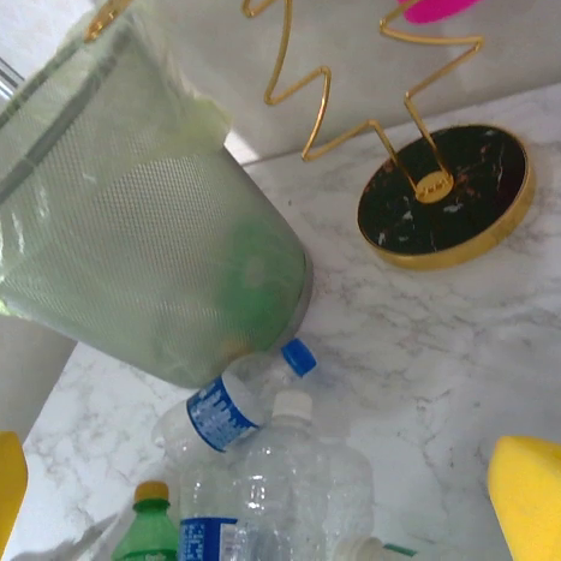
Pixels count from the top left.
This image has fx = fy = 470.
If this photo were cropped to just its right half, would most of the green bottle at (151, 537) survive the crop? no
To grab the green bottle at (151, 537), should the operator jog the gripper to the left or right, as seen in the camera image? left
